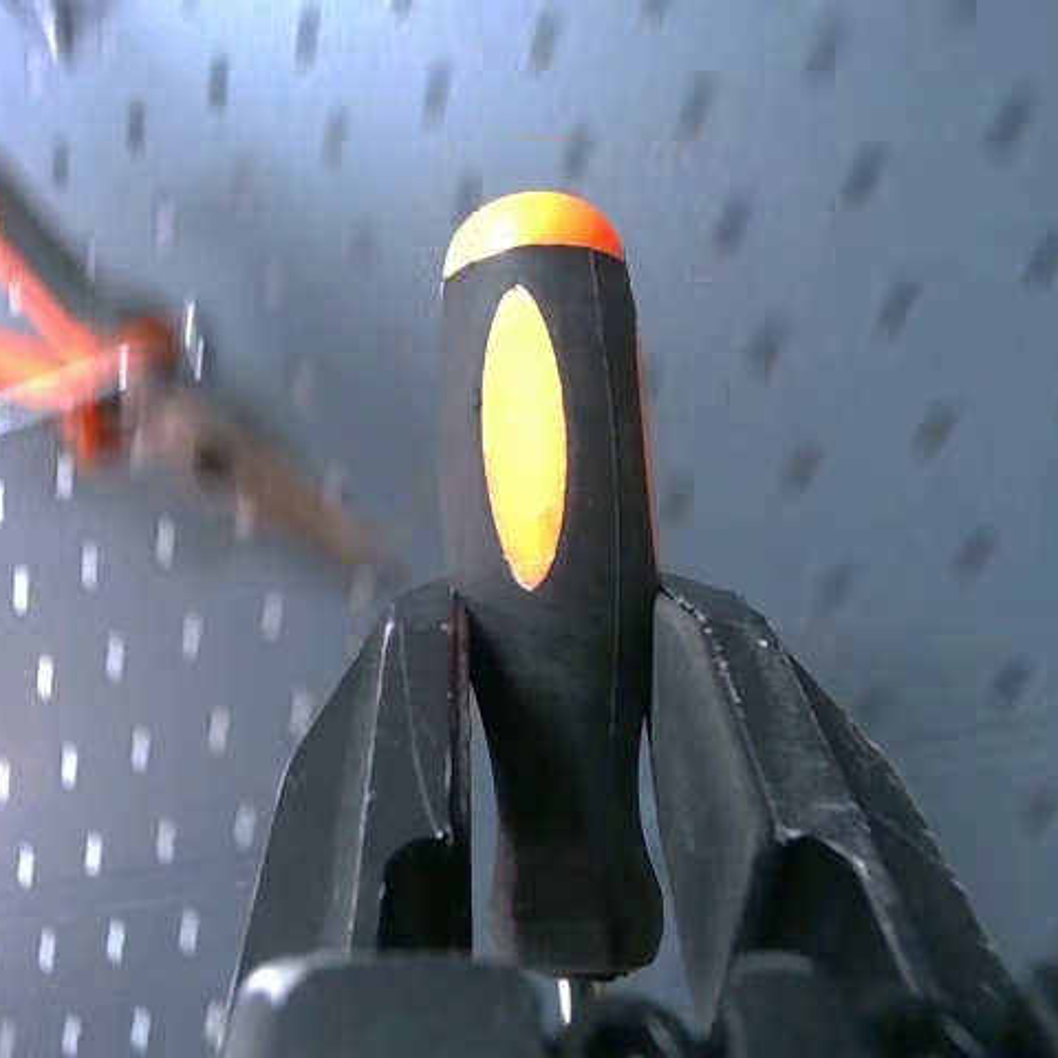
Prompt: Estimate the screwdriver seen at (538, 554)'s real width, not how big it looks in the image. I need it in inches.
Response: 0.8 inches

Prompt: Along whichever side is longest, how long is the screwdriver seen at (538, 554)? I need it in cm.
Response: 8.8 centimeters

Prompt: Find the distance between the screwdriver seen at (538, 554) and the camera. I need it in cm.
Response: 9.0 centimeters

